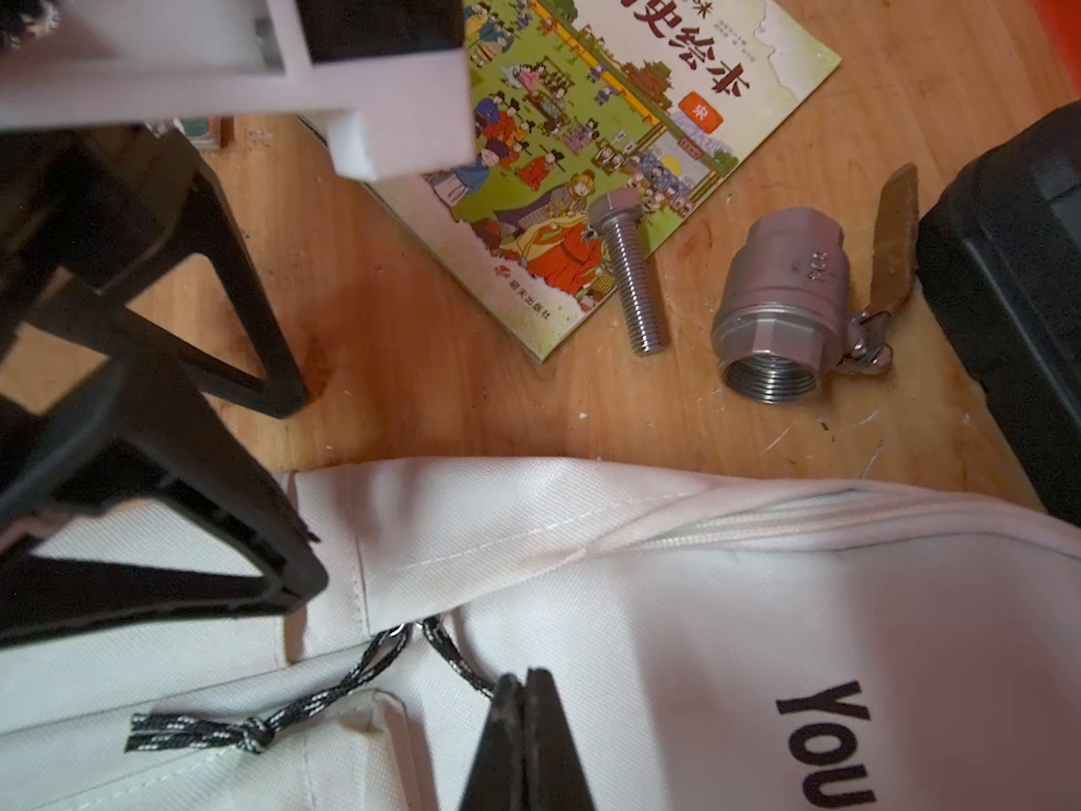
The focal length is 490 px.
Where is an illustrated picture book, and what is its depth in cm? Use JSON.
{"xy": [636, 107], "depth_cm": 24.3}
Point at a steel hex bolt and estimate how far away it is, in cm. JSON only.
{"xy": [633, 282], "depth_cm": 20.7}
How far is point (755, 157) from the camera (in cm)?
24.7
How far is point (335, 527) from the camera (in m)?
0.16
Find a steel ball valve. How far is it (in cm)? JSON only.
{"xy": [780, 297], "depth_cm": 17.5}
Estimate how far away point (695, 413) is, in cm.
20.8
